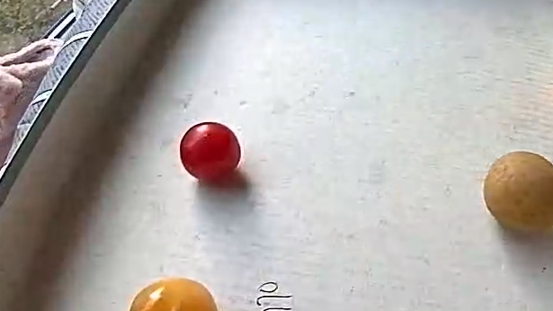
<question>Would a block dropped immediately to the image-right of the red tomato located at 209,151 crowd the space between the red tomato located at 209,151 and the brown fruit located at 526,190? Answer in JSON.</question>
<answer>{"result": "yes"}</answer>
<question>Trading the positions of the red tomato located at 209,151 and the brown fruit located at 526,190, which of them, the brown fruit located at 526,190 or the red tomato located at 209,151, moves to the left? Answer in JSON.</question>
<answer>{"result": "the brown fruit"}</answer>
